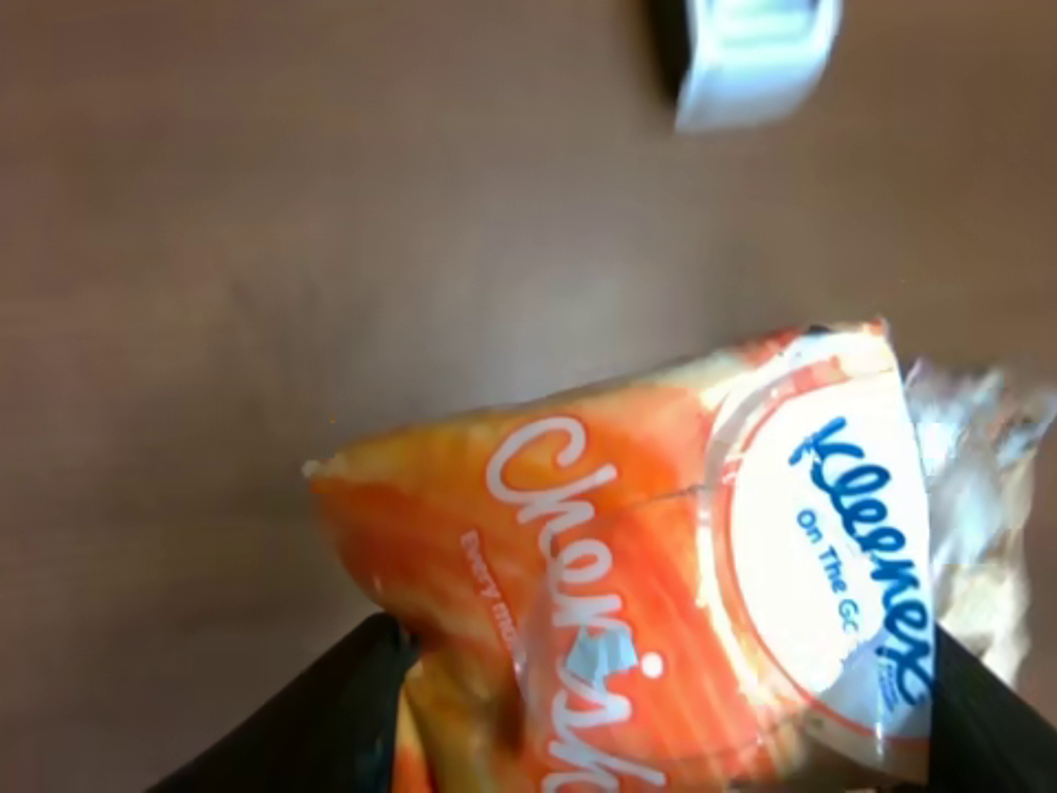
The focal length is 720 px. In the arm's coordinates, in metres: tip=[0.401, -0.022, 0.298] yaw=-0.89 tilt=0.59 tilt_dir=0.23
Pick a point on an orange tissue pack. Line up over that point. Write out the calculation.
Orange tissue pack: pixel (681, 549)
Going straight down, the gripper lands at: (611, 651)
Gap right in the image ≈ -0.001 m
Gap up in the image ≈ 0.018 m
Image right, in the arm's axes = (cos(yaw), sin(yaw)) = (cos(-0.89), sin(-0.89)) = (0.629, -0.777)
Image up, in the arm's axes = (-sin(yaw), cos(yaw)) = (0.777, 0.629)
Move = gap right * image right + gap up * image up = -0.001 * (0.629, -0.777) + 0.018 * (0.777, 0.629) = (0.013, 0.012) m
Target = tip + move = (0.401, -0.022) + (0.013, 0.012) = (0.414, -0.010) m
Length of the move = sqrt(0.013^2 + 0.012^2) = 0.018 m
Already lined up (within 0.02 m)? 0.018 < 0.02, so yes
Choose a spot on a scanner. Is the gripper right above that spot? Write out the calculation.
Scanner: pixel (756, 53)
Going straight down, the gripper lands at: (611, 651)
Gap right in the image ≈ 0.148 m
Gap up in the image ≈ 0.240 m
Image right, in the arm's axes = (cos(yaw), sin(yaw)) = (cos(-0.89), sin(-0.89)) = (0.629, -0.777)
Image up, in the arm's axes = (-sin(yaw), cos(yaw)) = (0.777, 0.629)
Move = gap right * image right + gap up * image up = 0.148 * (0.629, -0.777) + 0.240 * (0.777, 0.629) = (0.280, 0.036) m
Target = tip + move = (0.401, -0.022) + (0.280, 0.036) = (0.681, 0.014) m
Length of the move = sqrt(0.280^2 + 0.036^2) = 0.282 m
Lined up (within 0.02 m)? 0.282 >= 0.02, so no
